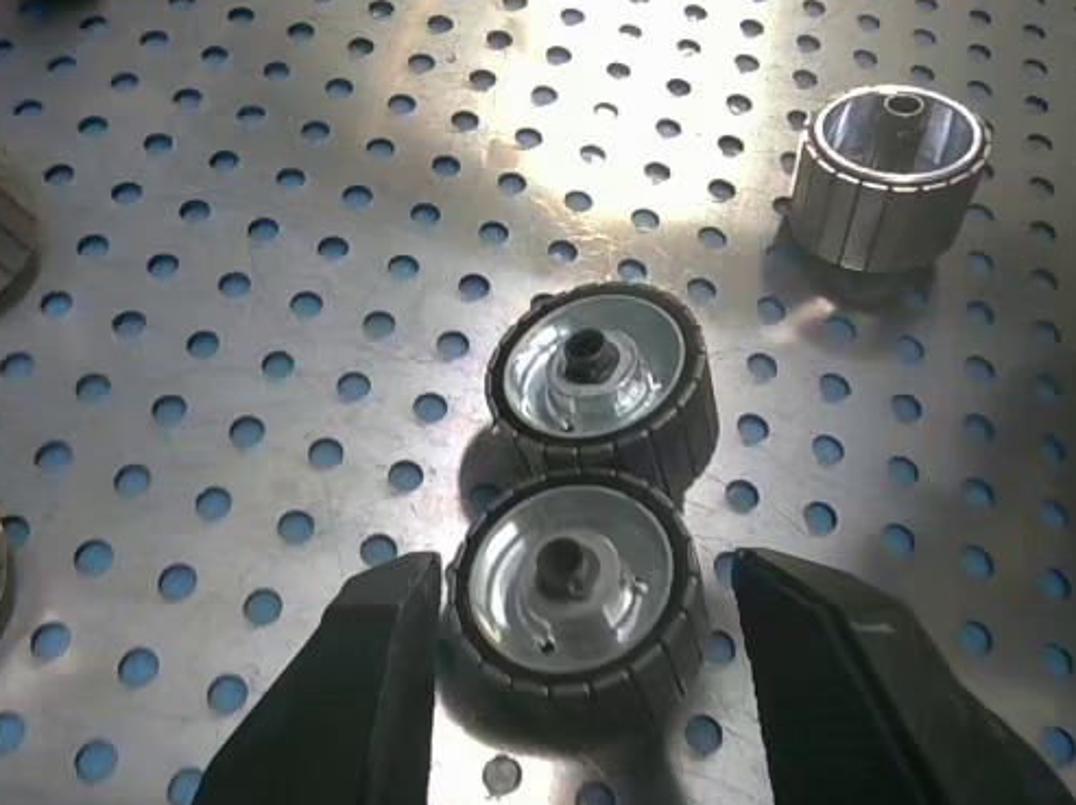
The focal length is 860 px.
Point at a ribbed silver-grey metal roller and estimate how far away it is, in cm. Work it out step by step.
Location: (891, 162)
Opposite edges: (799, 150), (967, 206)
Size in pixels = sqrt((967 - 799)**2 + (206 - 150)**2) = 177 px
Real size ~ 3.4 cm
Depth = focal length * real size / size in pixels = 860 * 3.4 / 177 = 16.5 cm
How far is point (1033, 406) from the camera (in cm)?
16.4
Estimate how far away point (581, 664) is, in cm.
11.5
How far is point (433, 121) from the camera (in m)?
0.188
